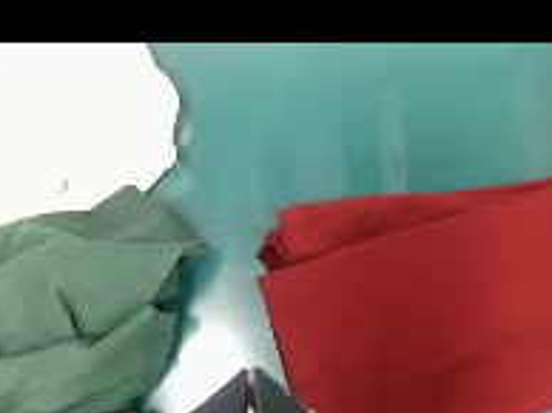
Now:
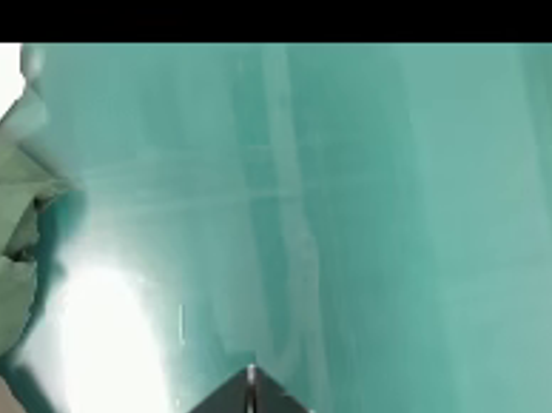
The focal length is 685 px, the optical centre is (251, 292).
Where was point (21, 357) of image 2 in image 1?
[155, 398]
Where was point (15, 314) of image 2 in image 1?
[154, 359]
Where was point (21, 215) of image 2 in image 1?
[169, 270]
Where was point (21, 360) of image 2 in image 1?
[155, 401]
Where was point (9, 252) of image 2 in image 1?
[157, 303]
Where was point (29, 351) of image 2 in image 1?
[162, 394]
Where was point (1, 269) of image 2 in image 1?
[147, 318]
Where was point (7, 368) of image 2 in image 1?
[142, 408]
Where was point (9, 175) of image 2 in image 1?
[159, 234]
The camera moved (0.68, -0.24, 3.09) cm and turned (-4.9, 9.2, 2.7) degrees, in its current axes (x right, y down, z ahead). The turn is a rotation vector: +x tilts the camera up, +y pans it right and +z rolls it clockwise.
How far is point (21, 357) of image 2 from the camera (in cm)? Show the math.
Match in image 1: (155, 398)
Lens distortion: small
With the camera's turn undone = (155, 398) rotated by (4.9, -9.2, -2.7) degrees = (45, 348)
Parallax in x = 45 - 21 = 24 px
Pixels from centre = 45 - 251 = -206 px
Depth = (focal length * move right - pixels from centre * move ahead) / parallax = (685 * 0.68 - (-206) * 3.09) / 24 = (465.8 - (-636.54)) / 24 = 1102.34 / 24 = 45.9 cm
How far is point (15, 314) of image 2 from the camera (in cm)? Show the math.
Match in image 1: (154, 359)
Lens distortion: small
With the camera's turn undone = (154, 359) rotated by (4.9, -9.2, -2.7) degrees = (41, 309)
Parallax in x = 41 - 15 = 26 px
Pixels from centre = 41 - 251 = -210 px
Depth = (focal length * move right - pixels from centre * move ahead) / parallax = (685 * 0.68 - (-210) * 3.09) / 26 = (465.8 - (-648.9)) / 26 = 1114.7 / 26 = 42.9 cm
